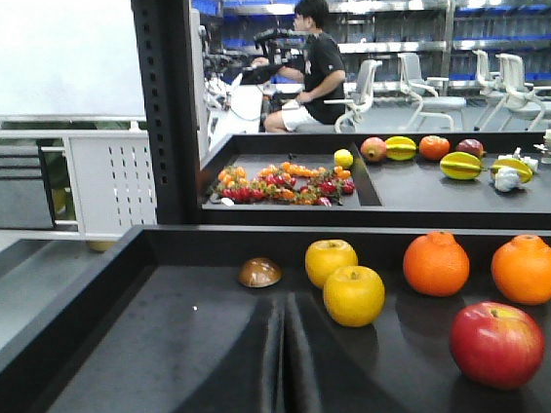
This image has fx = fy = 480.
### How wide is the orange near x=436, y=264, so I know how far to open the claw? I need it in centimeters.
Probably around 9.5 cm.

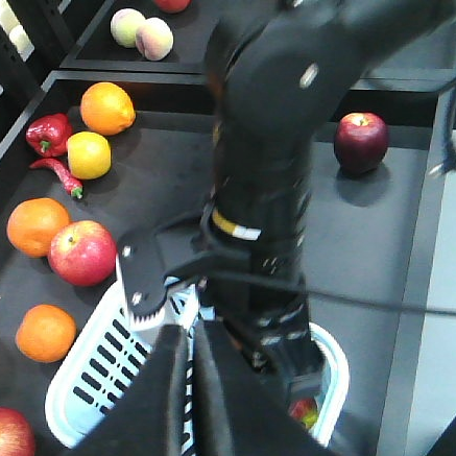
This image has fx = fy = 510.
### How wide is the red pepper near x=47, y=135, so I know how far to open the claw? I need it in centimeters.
Probably around 8.0 cm.

